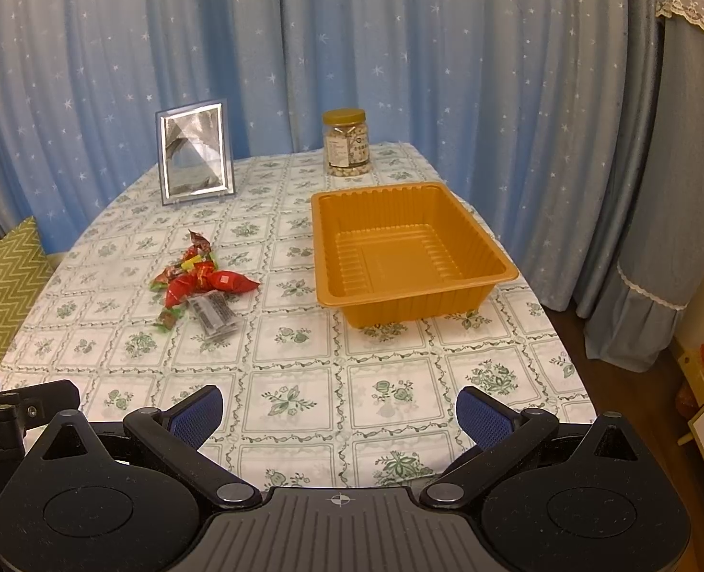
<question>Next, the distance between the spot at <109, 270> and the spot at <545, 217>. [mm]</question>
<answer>I'd say 1405 millimeters.</answer>
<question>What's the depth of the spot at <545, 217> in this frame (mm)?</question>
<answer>Around 1248 millimeters.</answer>
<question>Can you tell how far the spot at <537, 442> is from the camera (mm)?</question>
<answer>Somewhere near 70 millimeters.</answer>
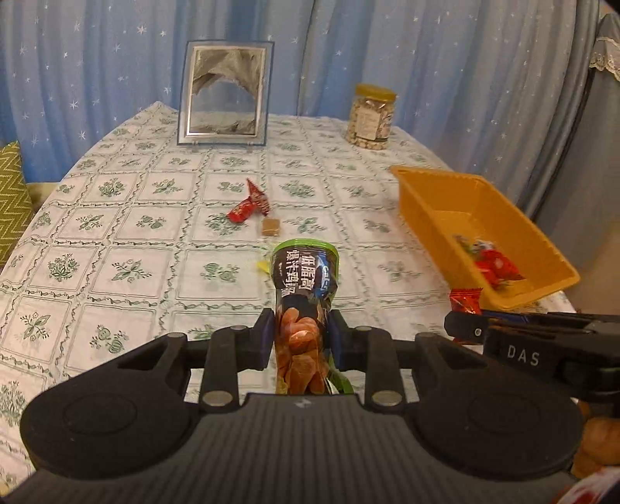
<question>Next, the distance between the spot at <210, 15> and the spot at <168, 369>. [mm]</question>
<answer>I'd say 858 millimeters.</answer>
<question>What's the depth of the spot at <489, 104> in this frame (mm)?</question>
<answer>Around 837 millimeters.</answer>
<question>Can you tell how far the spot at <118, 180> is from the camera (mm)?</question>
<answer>Somewhere near 392 millimeters.</answer>
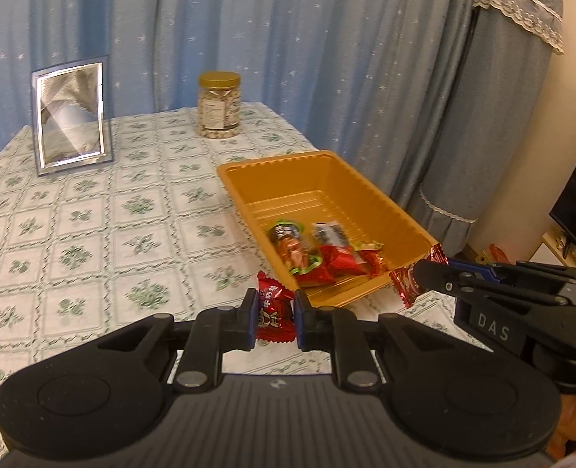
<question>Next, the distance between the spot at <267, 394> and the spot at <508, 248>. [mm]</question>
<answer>I'd say 1745 millimeters.</answer>
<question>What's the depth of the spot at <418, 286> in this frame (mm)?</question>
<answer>Around 197 millimeters.</answer>
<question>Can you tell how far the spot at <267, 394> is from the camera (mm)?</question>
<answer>Somewhere near 57 millimeters.</answer>
